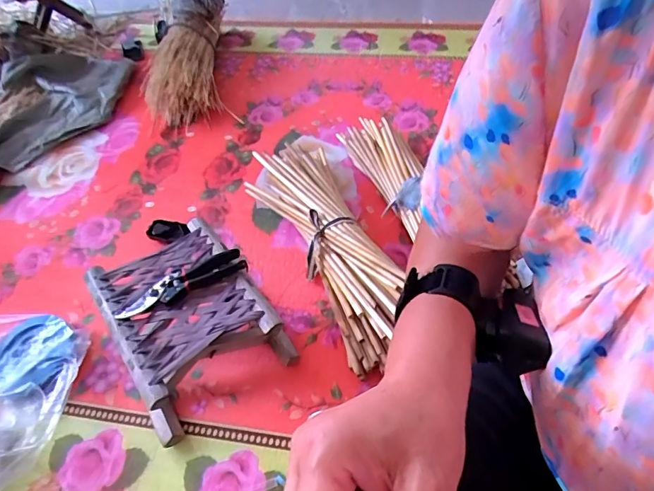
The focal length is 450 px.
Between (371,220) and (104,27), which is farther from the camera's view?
(104,27)

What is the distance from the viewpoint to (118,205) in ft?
3.573

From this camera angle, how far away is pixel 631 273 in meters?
0.219

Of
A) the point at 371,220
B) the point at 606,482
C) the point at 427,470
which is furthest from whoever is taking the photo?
the point at 371,220

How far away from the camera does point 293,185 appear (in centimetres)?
92.1

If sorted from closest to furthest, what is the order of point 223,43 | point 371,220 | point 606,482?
1. point 606,482
2. point 371,220
3. point 223,43

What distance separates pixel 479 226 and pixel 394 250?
68.0 centimetres

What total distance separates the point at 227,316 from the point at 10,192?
78.0 cm

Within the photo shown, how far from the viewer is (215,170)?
3.743ft

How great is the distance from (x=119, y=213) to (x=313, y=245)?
1.678 ft

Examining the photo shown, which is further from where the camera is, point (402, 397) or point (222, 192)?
point (222, 192)

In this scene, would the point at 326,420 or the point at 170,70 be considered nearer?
the point at 326,420

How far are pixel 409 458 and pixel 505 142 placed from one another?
0.573ft

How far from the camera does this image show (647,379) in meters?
0.216

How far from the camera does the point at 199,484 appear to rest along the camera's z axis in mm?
683

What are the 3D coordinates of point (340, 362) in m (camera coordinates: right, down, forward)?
(0.024, 0.209, 0.803)

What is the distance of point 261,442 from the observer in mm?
717

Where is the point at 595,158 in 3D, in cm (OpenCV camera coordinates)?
(13.2, -4.3, 22.2)

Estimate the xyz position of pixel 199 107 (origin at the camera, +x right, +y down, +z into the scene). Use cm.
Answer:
(-35.7, -38.6, 126.4)

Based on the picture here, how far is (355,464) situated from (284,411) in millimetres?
585

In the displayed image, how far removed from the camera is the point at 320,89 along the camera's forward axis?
138.0 cm

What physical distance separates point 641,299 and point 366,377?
1.951 ft

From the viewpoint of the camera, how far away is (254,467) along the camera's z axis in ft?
2.277
